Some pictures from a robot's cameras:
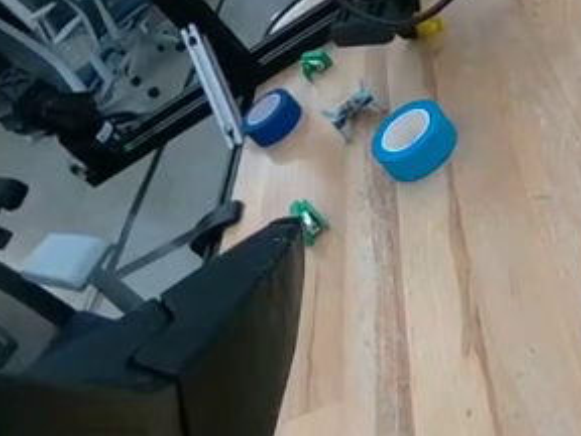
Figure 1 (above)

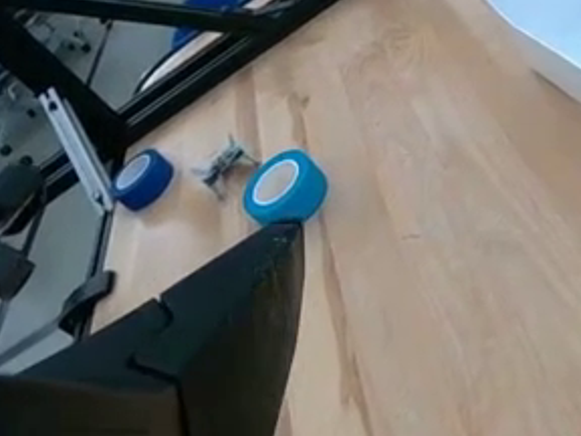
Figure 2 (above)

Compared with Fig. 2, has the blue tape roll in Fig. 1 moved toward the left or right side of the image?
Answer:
Right
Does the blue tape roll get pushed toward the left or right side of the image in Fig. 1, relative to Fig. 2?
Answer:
Right
